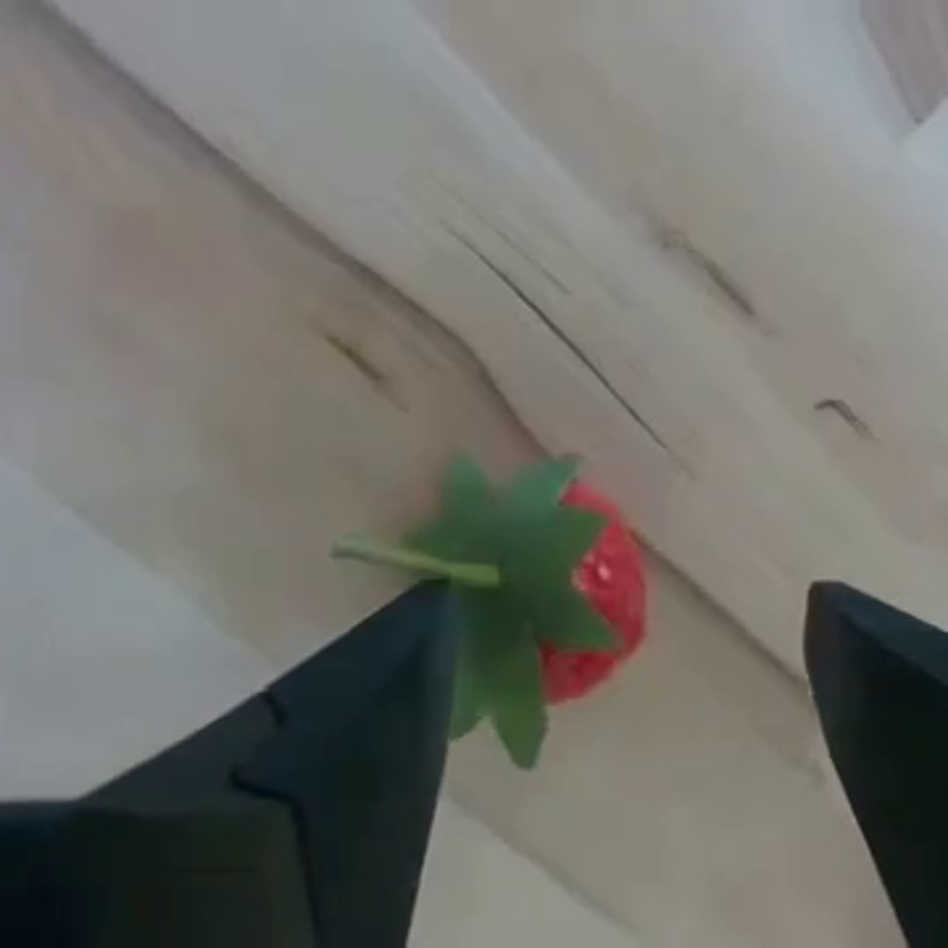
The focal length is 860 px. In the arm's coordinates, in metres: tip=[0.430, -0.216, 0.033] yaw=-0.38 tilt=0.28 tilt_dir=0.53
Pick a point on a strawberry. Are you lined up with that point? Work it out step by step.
Strawberry: at (527, 541)
Going straight down, the gripper lands at: (618, 573)
Offset right in the image ~ -0.014 m
Offset up in the image ~ 0.005 m
Image right, in the arm's axes = (cos(yaw), sin(yaw)) = (cos(-0.38), sin(-0.38)) = (0.929, -0.371)
Image up, in the arm's axes = (-sin(yaw), cos(yaw)) = (0.371, 0.929)
Move = offset right * image right + offset up * image up = -0.014 * (0.929, -0.371) + 0.005 * (0.371, 0.929) = (-0.011, 0.010) m
Goal = tip + move = (0.430, -0.216) + (-0.011, 0.010) = (0.419, -0.206) m
Distance to move = sqrt((-0.011)**2 + 0.010**2) = 0.015 m
Lined up (within 0.02 m)? 0.015 < 0.02, so yes
